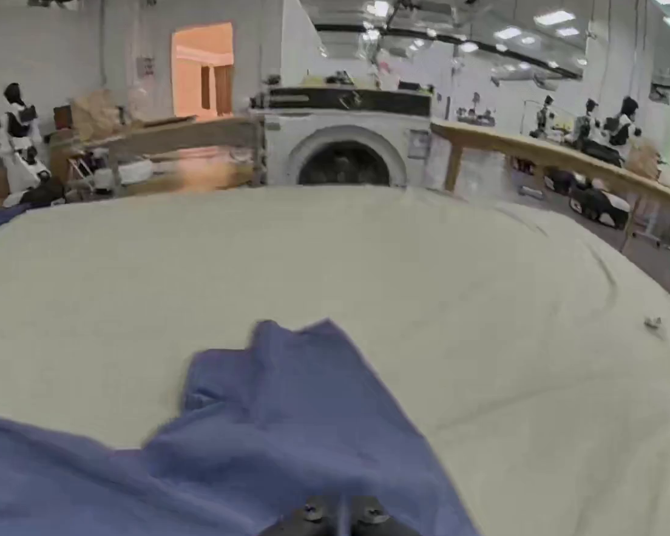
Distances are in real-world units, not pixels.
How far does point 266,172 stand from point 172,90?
558.4 cm

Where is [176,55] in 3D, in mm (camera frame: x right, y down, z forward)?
(-2764, -3955, 5161)

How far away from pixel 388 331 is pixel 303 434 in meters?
0.16

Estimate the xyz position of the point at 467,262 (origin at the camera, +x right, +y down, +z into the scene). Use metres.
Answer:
(0.187, -0.013, 0.470)

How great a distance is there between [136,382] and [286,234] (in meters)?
0.33

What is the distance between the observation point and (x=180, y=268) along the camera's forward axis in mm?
433

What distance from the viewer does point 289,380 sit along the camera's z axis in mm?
225

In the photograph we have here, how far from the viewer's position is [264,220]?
0.60 m

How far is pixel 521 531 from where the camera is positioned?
0.471 feet

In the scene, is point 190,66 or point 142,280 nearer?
point 142,280

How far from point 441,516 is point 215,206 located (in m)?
0.69

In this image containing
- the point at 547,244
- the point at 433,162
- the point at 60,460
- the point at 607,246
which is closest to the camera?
the point at 60,460

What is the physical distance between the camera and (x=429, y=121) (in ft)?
3.75

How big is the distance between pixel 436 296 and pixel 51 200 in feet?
12.78

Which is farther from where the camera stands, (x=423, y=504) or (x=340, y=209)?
(x=340, y=209)

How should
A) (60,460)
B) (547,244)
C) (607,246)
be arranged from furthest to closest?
(607,246) > (547,244) > (60,460)

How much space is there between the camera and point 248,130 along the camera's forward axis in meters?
1.31

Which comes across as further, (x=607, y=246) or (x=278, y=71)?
(x=278, y=71)

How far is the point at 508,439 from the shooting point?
20.8cm

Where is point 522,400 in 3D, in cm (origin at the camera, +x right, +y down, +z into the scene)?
(15.6, 10.3, 24.1)

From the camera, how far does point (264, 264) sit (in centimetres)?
44.1

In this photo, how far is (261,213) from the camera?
2.079ft

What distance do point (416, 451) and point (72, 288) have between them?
472 millimetres
